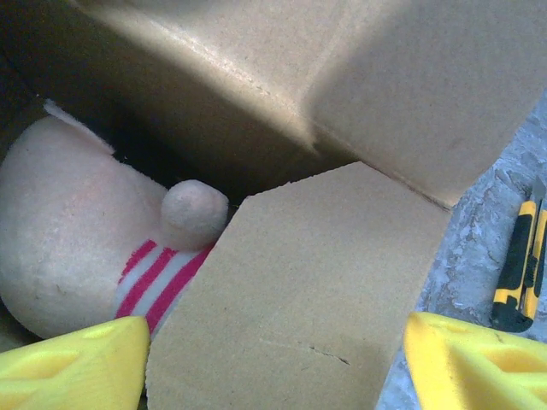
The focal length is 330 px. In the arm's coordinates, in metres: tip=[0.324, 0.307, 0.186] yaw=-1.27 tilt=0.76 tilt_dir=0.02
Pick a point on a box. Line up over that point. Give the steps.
Box: pixel (346, 120)
Going straight down, the gripper lands at: (278, 331)
Offset right in the image ≈ 0.021 m
Offset up in the image ≈ 0.065 m
Image right, in the arm's axes = (cos(yaw), sin(yaw)) = (cos(-1.27), sin(-1.27)) = (0.296, -0.955)
Image up, in the arm's axes = (-sin(yaw), cos(yaw)) = (0.955, 0.296)
Move = offset right * image right + offset up * image up = 0.021 * (0.296, -0.955) + 0.065 * (0.955, 0.296) = (0.068, -0.001) m
New position = tip + move = (0.324, 0.307) + (0.068, -0.001) = (0.392, 0.306) m
Length of the move = sqrt(0.068^2 + (-0.001)^2) = 0.068 m
Lined up already (within 0.02 m)? 0.068 >= 0.02, so no
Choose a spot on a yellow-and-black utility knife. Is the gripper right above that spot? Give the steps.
Yellow-and-black utility knife: pixel (521, 278)
Going straight down, the gripper lands at: (278, 331)
Offset right in the image ≈ 0.282 m
Offset up in the image ≈ 0.027 m
Image right, in the arm's axes = (cos(yaw), sin(yaw)) = (cos(-1.27), sin(-1.27)) = (0.296, -0.955)
Image up, in the arm's axes = (-sin(yaw), cos(yaw)) = (0.955, 0.296)
Move = offset right * image right + offset up * image up = 0.282 * (0.296, -0.955) + 0.027 * (0.955, 0.296) = (0.109, -0.261) m
New position = tip + move = (0.324, 0.307) + (0.109, -0.261) = (0.433, 0.046) m
Length of the move = sqrt(0.109^2 + (-0.261)^2) = 0.283 m
Lined up (within 0.02 m)? 0.283 >= 0.02, so no
